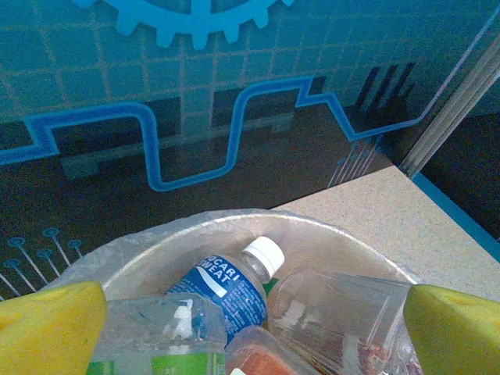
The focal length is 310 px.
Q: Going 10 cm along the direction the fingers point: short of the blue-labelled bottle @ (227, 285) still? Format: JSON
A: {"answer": false}
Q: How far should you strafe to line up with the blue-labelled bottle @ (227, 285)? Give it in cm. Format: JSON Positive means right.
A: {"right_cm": -1.7}
